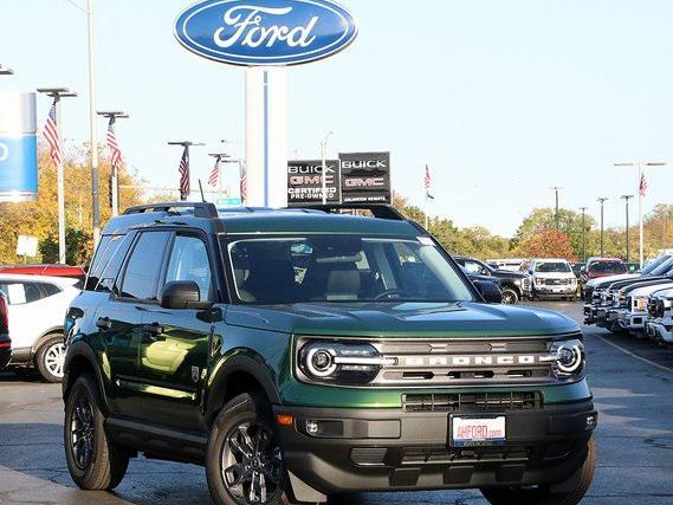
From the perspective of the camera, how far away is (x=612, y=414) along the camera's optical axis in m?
16.2

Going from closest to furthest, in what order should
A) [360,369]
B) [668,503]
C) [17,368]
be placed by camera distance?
[360,369], [668,503], [17,368]

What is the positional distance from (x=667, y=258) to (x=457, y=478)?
1045 inches

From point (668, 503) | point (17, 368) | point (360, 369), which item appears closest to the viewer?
point (360, 369)

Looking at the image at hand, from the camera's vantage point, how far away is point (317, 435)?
8275 mm

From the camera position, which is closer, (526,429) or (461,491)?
(526,429)

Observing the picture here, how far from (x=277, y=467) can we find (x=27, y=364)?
48.2 ft

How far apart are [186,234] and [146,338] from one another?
748mm

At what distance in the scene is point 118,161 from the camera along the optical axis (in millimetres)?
53870

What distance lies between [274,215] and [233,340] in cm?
136

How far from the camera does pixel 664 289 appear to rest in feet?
88.6

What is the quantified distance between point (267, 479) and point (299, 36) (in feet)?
87.0

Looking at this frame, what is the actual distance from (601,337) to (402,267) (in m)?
22.5

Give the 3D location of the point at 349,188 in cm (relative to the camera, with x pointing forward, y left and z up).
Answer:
(6958, -59, 289)

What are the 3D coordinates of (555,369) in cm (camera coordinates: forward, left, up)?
(880, -125, -67)

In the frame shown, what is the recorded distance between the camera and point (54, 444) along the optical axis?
46.3 ft

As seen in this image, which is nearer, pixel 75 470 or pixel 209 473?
pixel 209 473

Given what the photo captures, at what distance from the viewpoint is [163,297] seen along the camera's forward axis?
9.46 m

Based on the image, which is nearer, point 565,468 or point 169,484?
point 565,468

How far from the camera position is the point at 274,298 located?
9.47 m

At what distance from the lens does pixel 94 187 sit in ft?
154

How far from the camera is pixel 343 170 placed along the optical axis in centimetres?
6884

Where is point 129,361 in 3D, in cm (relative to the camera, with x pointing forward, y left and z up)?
(1041, 140, -74)
